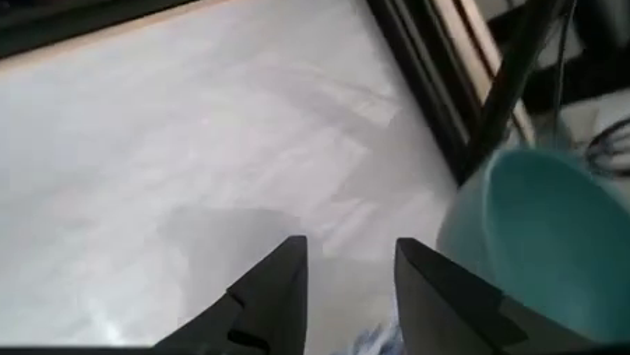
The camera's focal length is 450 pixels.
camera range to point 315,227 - 12.6 in
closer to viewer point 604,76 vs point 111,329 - Point 111,329
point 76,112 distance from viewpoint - 9.2 in
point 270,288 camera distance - 3.0 in
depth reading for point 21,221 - 8.3 in
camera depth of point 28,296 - 8.1 in
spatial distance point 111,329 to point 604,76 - 29.5 in
